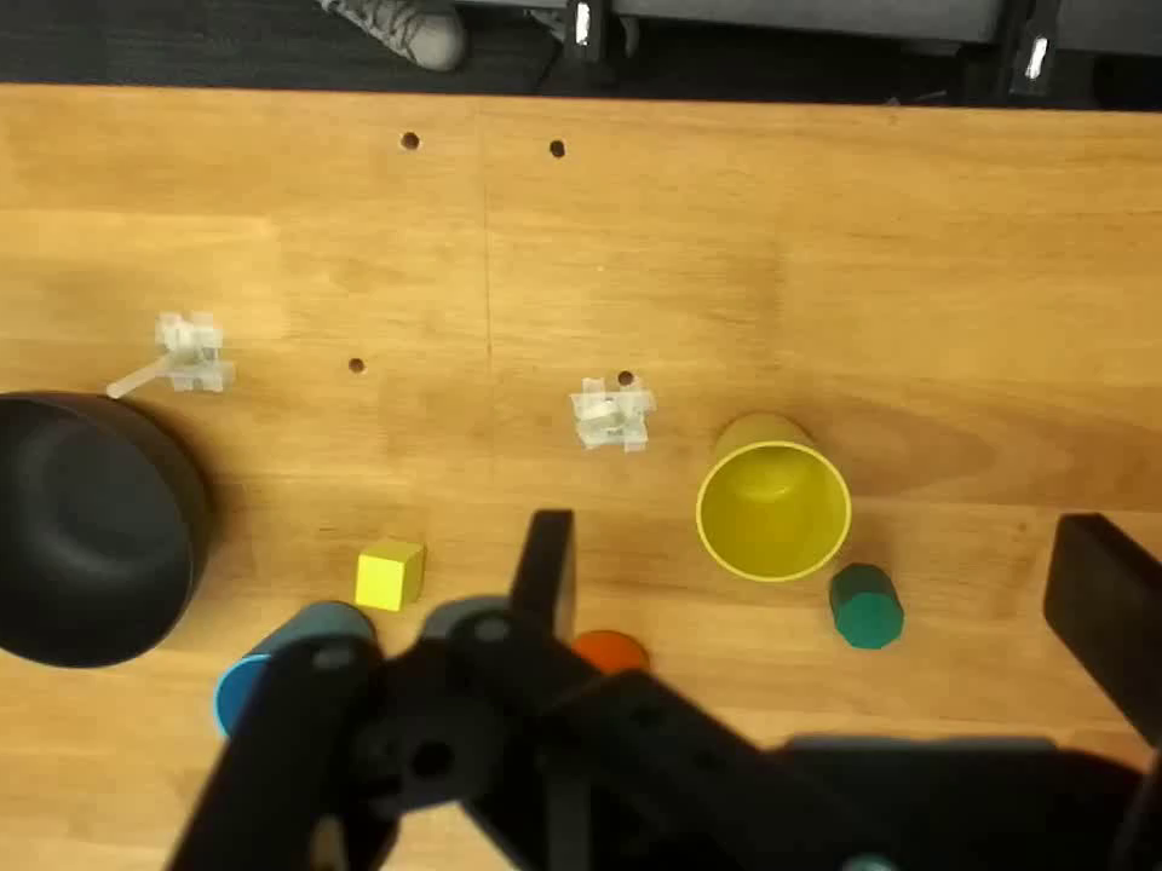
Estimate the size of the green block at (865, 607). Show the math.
Real span ≈ 5.2 cm
Endpoints: (851, 564), (879, 649)
Apparent span = √((879 − 851)² + (649 − 564)²) = 89 px
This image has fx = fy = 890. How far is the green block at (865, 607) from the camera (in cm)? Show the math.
Depth = focal length × real span / apparent span = 890 × 5.2 / 89 = 52.0 cm
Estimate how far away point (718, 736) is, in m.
0.09
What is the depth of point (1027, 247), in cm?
47.7
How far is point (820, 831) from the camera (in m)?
0.07
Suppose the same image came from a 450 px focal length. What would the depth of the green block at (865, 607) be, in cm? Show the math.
Depth = focal length × real span / apparent span = 450 × 5.2 / 89 = 26.3 cm
